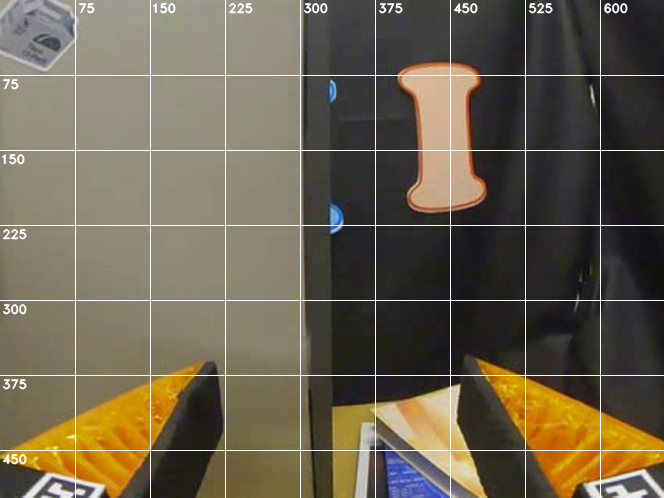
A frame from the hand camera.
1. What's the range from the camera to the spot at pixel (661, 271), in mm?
744
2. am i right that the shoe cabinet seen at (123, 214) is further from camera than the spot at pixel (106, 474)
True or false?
True.
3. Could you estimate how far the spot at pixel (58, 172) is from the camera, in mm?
232
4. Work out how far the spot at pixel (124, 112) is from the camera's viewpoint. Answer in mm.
243
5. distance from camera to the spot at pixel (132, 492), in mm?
85
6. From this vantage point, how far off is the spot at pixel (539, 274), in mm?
988
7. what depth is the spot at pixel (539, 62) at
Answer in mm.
925
